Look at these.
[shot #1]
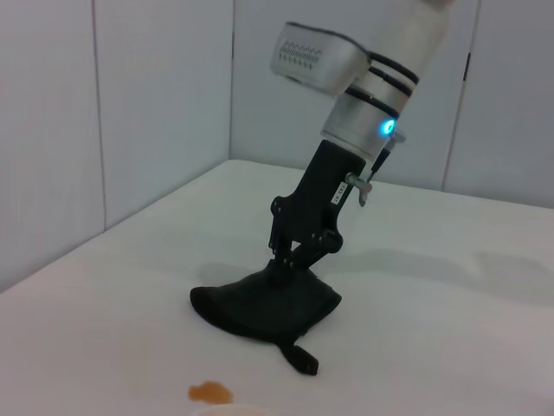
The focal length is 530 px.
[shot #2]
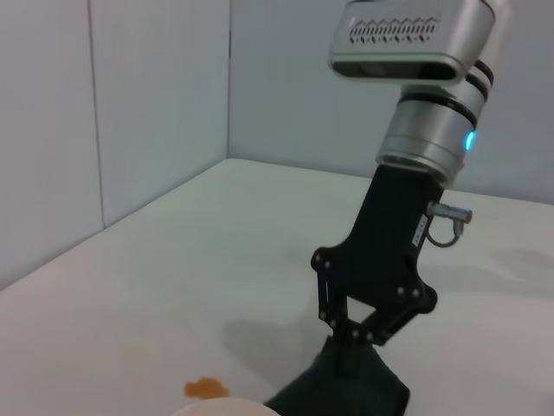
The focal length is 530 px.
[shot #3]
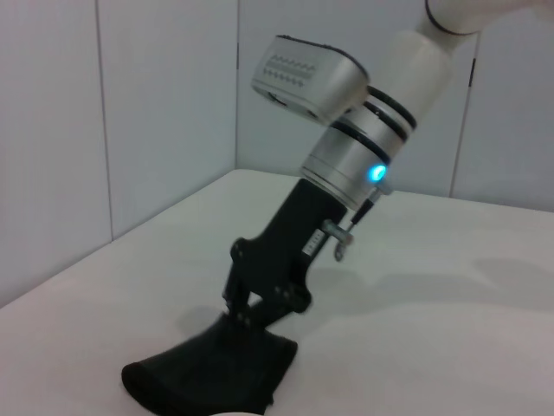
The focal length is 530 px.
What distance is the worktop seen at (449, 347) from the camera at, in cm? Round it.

49 cm

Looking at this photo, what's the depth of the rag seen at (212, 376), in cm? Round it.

40 cm

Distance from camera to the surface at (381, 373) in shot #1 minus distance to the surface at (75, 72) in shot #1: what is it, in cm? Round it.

-11 cm

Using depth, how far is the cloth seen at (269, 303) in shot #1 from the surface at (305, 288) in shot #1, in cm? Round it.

5 cm

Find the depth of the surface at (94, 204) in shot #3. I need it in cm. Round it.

62 cm

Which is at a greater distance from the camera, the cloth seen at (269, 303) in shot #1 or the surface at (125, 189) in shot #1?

The surface at (125, 189) in shot #1

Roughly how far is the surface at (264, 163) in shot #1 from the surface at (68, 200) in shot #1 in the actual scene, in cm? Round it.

46 cm

